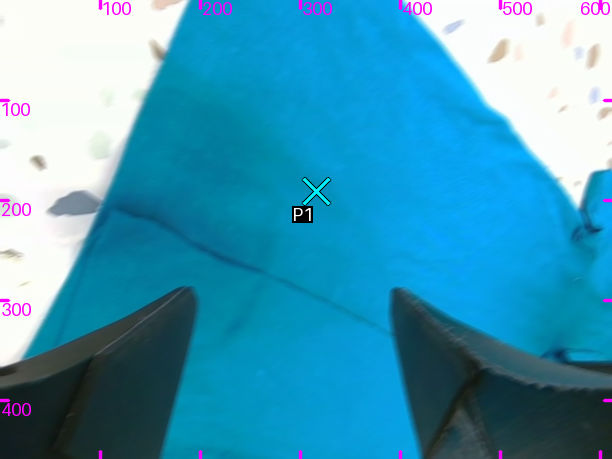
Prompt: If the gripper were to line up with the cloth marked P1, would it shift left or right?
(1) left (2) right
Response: (2)

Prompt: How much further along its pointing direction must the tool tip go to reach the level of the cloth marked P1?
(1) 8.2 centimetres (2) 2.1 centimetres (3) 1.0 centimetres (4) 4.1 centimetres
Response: (1)

